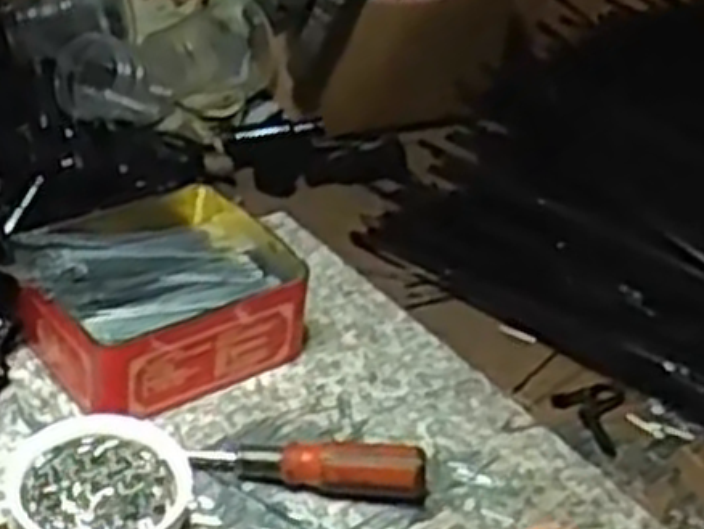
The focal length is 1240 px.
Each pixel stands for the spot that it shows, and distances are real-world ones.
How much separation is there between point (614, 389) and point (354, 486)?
205 millimetres

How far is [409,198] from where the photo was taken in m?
0.793

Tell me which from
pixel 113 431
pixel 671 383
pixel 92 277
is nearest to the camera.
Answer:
pixel 113 431

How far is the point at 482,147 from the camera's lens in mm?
778

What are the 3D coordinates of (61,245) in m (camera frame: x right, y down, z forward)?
(-0.143, -0.010, 0.605)

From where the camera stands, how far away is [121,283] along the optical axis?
59.5 centimetres

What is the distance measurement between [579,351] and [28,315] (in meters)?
0.295

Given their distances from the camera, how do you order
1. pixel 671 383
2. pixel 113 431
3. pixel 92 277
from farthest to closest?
pixel 671 383 > pixel 92 277 > pixel 113 431

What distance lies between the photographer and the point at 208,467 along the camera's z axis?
0.542 metres

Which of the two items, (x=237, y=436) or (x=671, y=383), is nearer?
(x=237, y=436)

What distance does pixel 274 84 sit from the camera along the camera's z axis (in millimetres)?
839

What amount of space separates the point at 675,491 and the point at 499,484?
10.0 centimetres

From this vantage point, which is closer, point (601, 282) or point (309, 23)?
point (601, 282)

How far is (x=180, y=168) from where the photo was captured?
0.770 meters

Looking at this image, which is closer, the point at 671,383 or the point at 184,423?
the point at 184,423

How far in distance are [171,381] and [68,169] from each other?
0.136 meters

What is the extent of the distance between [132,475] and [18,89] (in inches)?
12.17

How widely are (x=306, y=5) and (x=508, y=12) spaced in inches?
7.71

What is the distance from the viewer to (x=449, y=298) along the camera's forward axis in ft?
2.425

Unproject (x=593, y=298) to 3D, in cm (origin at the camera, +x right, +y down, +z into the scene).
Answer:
(13.2, 1.8, 68.8)

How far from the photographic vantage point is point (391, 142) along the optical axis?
85.9 centimetres

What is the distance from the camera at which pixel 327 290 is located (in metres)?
0.677

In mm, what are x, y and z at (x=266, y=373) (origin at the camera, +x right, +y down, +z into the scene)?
(-42, 54, 610)
